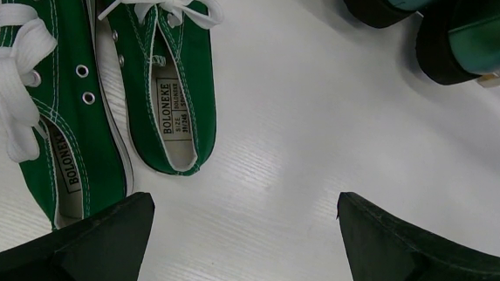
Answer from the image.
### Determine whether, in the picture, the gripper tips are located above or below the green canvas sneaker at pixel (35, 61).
below

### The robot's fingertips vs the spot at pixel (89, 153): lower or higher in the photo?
lower

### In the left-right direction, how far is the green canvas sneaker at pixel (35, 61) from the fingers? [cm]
left 10.8 cm

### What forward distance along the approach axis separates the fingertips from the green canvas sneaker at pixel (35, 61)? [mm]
around 67 mm

